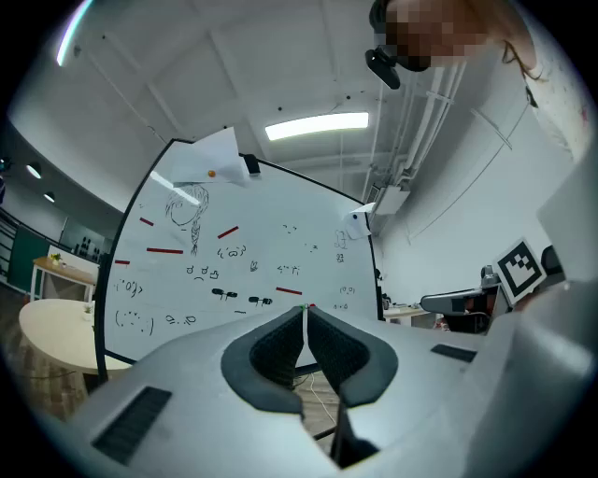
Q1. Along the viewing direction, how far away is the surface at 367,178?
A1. 2.33 metres.

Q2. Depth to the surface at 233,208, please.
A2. 0.50 metres.

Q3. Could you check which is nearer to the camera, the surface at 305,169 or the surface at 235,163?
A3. The surface at 235,163.

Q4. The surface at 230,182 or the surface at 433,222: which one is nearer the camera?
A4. The surface at 230,182.

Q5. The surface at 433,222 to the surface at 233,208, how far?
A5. 3.21 metres.

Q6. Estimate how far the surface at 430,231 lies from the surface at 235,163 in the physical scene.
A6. 3.22 metres.

